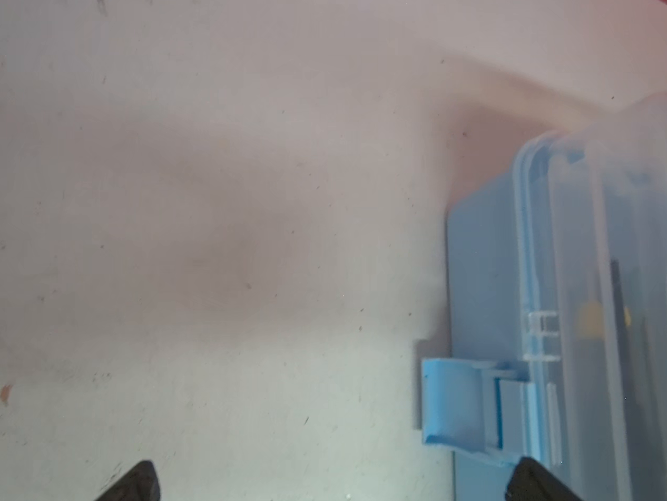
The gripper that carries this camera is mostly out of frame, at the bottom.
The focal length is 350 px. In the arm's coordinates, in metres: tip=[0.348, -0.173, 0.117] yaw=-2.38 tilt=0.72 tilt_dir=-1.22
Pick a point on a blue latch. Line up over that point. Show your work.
Blue latch: pixel (457, 403)
Going straight down, the gripper lands at: (264, 419)
Error right in the image ≈ 0.108 m
Error up in the image ≈ 0.005 m
Image right, in the arm's axes = (cos(yaw), sin(yaw)) = (cos(-2.38), sin(-2.38)) = (-0.724, -0.690)
Image up, in the arm's axes = (-sin(yaw), cos(yaw)) = (0.690, -0.724)
Move = error right × image right + error up × image up = 0.108 × (-0.724, -0.690) + 0.005 × (0.690, -0.724) = (-0.075, -0.078) m
New position = tip + move = (0.348, -0.173) + (-0.075, -0.078) = (0.273, -0.251) m
Distance to move = √((-0.075)² + (-0.078)²) = 0.108 m
Lined up already (within 0.02 m)? 0.108 ≥ 0.02, so no
